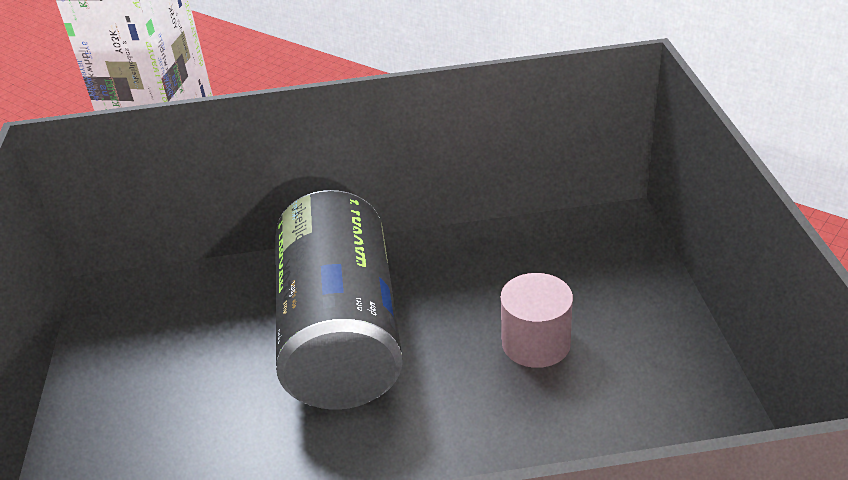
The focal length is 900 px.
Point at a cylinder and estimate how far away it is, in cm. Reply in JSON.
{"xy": [536, 319], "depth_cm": 48.4}
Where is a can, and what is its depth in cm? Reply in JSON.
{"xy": [334, 303], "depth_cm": 46.1}
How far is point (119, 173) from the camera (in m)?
0.554
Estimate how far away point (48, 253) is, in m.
0.558
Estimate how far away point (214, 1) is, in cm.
148.8
